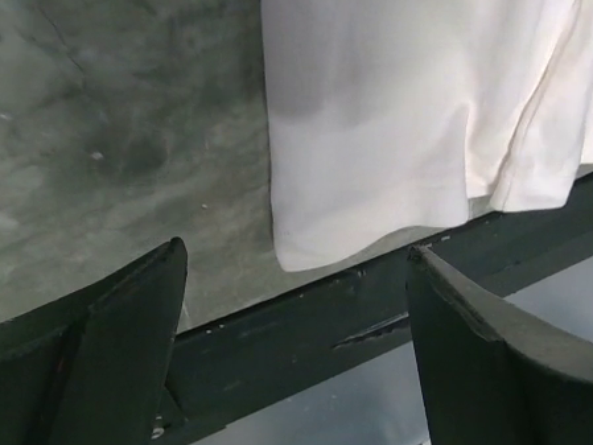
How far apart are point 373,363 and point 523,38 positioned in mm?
259

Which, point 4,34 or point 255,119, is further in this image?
point 255,119

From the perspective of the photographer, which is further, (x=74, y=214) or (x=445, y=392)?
(x=74, y=214)

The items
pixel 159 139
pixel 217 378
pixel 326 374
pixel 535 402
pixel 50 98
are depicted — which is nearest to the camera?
pixel 535 402

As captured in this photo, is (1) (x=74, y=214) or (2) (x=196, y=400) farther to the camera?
(2) (x=196, y=400)

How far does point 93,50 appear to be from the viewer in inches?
4.90

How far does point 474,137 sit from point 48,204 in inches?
6.20

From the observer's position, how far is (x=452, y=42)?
0.170 m

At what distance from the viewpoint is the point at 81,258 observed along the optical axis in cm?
17.9

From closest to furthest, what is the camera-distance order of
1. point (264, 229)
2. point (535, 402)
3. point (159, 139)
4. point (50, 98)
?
point (535, 402)
point (50, 98)
point (159, 139)
point (264, 229)

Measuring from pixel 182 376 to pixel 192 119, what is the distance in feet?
0.525

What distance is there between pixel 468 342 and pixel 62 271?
14.2cm

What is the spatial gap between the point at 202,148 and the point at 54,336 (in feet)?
0.294

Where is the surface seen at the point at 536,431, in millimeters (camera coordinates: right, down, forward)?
(29, 25, 62)

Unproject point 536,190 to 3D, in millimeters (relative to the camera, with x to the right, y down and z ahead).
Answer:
(104, -14, 219)

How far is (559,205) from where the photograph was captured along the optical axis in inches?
9.04

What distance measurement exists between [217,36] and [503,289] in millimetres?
306

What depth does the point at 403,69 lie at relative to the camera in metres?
0.170

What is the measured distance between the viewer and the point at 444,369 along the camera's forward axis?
4.24 inches

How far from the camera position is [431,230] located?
267 millimetres

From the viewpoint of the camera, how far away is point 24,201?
5.95 inches

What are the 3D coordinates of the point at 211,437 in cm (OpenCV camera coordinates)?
(-5.5, 14.1, 34.9)

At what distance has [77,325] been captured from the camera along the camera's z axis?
8.9cm
